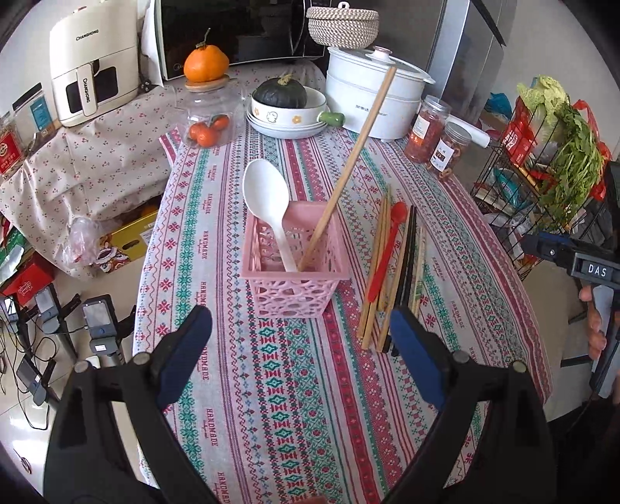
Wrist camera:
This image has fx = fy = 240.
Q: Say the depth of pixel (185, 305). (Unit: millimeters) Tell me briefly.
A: From the lens, pixel (185, 305) is about 234 millimeters away.
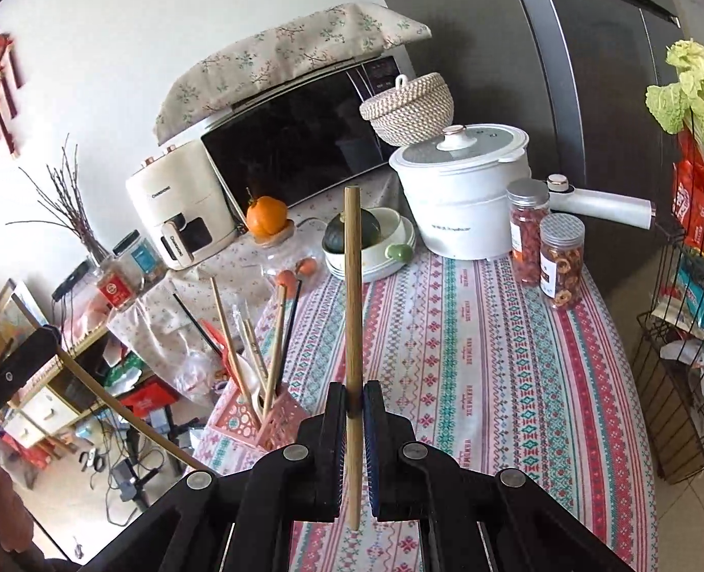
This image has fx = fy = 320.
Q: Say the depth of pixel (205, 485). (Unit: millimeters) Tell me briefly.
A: From the lens, pixel (205, 485) is about 60 millimeters away.
